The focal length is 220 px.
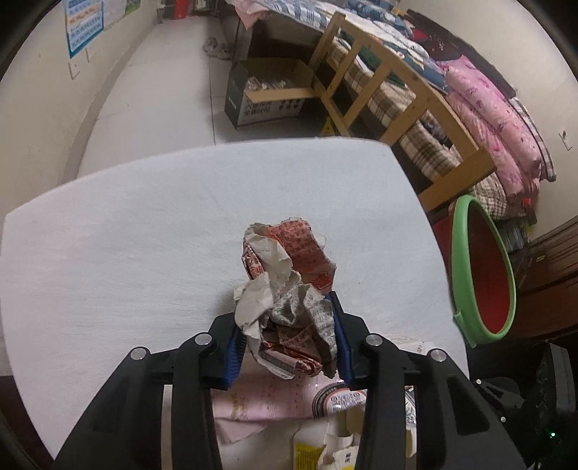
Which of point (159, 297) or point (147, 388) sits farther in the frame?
point (159, 297)

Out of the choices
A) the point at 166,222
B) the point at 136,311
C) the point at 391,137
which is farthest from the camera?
the point at 391,137

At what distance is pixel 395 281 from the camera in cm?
20.5

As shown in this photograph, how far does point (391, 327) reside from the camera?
7.35 inches

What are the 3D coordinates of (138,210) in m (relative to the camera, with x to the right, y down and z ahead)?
(-0.126, -0.028, 0.152)

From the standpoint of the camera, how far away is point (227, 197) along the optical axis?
0.180m

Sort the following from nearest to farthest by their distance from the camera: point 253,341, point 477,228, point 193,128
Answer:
point 253,341 < point 477,228 < point 193,128

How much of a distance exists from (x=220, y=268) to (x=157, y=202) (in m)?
0.079

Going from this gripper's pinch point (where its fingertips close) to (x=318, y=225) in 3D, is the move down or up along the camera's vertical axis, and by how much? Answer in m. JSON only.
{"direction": "up", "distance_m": 0.051}

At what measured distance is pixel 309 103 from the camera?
822 millimetres

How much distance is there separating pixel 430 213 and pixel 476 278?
18.4cm

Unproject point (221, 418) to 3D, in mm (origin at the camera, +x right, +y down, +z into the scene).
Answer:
(-40, 103, 97)

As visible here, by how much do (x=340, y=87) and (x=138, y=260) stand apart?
787 mm

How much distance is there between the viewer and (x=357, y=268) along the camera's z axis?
196mm

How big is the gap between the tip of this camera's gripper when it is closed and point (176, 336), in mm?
86

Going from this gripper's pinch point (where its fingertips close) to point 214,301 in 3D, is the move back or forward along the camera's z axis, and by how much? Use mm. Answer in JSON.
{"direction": "forward", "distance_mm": 21}

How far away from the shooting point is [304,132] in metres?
0.869

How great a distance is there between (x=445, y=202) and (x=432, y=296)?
27.7cm

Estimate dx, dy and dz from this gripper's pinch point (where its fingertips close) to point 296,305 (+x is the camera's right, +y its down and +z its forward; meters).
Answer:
(0.003, -0.012, -0.051)

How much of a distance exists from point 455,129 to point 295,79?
2.305ft

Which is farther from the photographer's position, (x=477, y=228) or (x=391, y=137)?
(x=391, y=137)

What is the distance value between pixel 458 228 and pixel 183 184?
31.8 cm

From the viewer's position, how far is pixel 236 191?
0.607 feet

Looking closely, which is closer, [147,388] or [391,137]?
[147,388]

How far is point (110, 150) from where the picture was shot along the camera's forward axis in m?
0.597

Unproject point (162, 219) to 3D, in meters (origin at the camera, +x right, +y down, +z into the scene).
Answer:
(-0.102, -0.019, 0.157)

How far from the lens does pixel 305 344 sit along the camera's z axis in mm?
83
